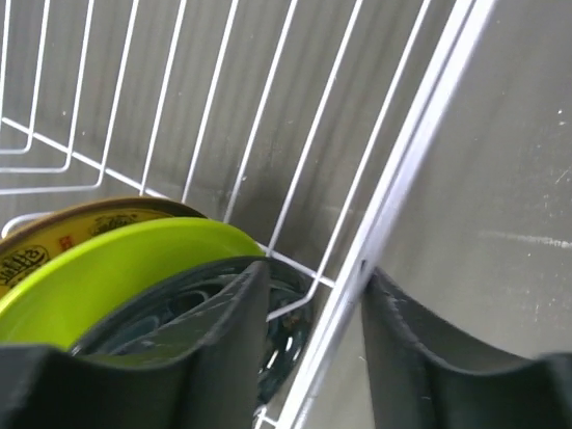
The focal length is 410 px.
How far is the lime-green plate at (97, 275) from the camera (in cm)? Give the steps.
Real size ≈ 2.7 cm
Opposite edges: (98, 236), (128, 299)
Size in the image = √((128 − 98)² + (299 − 236)²) = 70 px
Depth = focal length × real size / size in the image = 410 × 2.7 / 70 = 15.8 cm
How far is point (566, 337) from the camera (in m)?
0.203
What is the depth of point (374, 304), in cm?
10.5
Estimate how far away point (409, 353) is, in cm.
7.2
